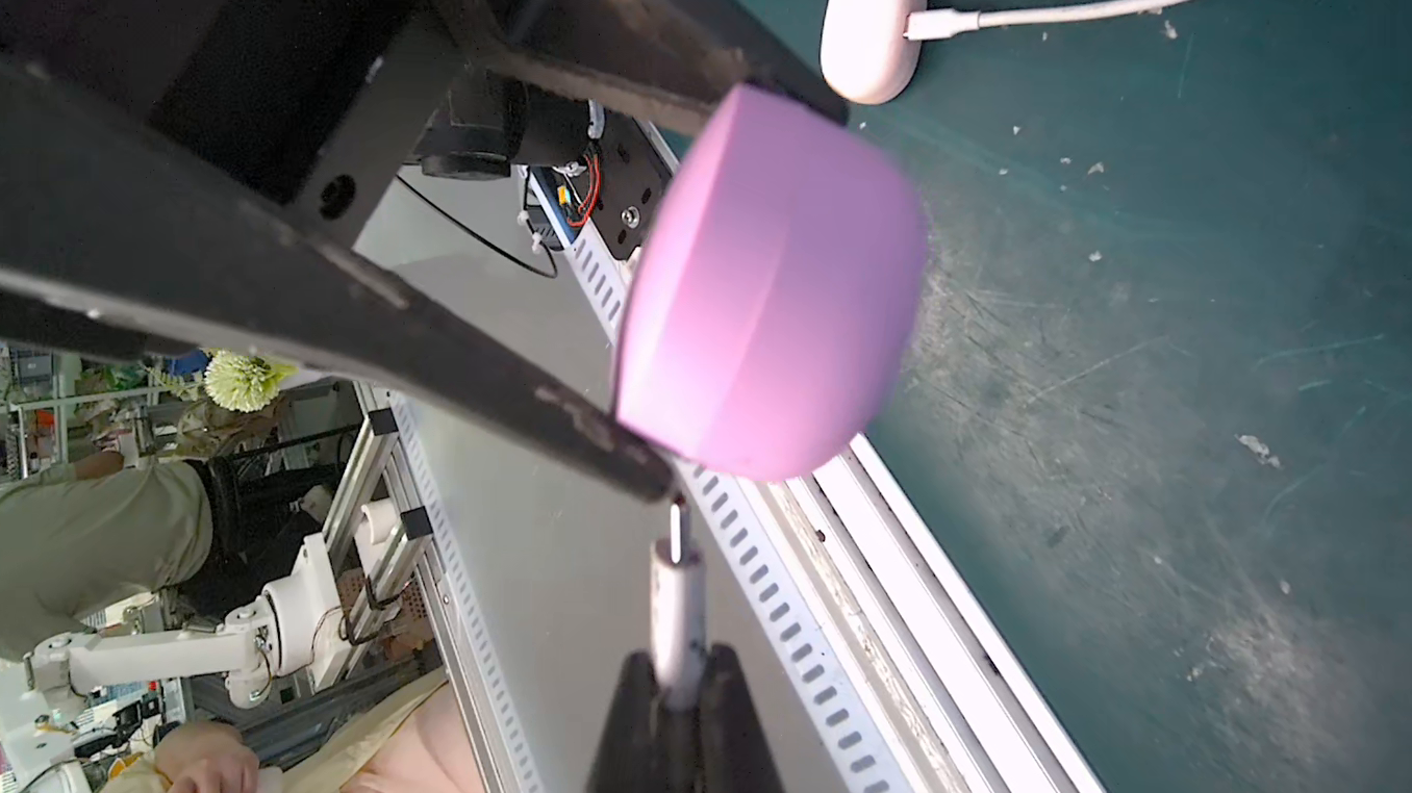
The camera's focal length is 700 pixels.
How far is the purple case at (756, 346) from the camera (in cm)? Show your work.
Real size: about 3.5 cm
Edge pixels: (708, 469), (843, 127)
Apparent size = sqrt((843 - 708)^2 + (469 - 127)^2) = 368 px
Depth = focal length * real size / apparent size = 700 * 3.5 / 368 = 6.7 cm
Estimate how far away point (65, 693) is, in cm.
80.3
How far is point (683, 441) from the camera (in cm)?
7.1
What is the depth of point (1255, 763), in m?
0.243
